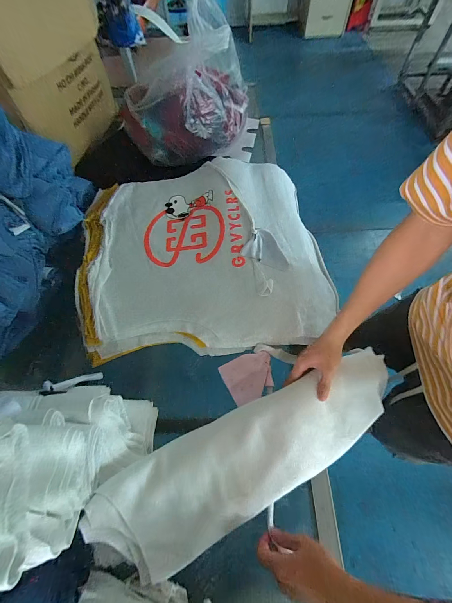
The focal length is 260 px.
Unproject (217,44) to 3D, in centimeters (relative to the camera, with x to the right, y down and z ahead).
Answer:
(-2.2, -71.4, 71.2)

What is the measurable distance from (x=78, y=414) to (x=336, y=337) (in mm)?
503

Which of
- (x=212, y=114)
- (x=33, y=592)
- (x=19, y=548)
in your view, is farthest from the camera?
(x=212, y=114)

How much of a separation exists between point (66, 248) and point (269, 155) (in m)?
1.043

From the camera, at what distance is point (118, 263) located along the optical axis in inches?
26.29

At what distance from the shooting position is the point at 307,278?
2.180 feet

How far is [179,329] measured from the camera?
1.986 feet

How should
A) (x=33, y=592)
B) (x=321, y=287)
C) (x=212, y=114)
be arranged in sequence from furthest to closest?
1. (x=212, y=114)
2. (x=321, y=287)
3. (x=33, y=592)

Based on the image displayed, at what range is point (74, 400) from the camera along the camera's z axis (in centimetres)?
49.2

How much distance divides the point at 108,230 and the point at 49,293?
23.3 centimetres

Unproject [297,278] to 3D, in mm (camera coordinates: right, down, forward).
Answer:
(182, -58, 653)

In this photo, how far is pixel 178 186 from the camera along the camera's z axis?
80.9 centimetres

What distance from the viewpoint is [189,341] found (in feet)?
2.064

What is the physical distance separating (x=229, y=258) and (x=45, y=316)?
512 millimetres

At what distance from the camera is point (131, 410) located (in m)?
0.529

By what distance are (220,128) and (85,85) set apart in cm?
51.6

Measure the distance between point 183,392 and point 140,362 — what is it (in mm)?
128

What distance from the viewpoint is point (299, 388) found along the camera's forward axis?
0.530 meters

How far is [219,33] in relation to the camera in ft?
2.323

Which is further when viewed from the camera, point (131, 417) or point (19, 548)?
point (131, 417)

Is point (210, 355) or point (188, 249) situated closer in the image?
point (210, 355)

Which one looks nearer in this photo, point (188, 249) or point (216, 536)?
point (216, 536)

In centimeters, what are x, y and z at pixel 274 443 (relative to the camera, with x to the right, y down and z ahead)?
(9.0, 26.3, 47.4)
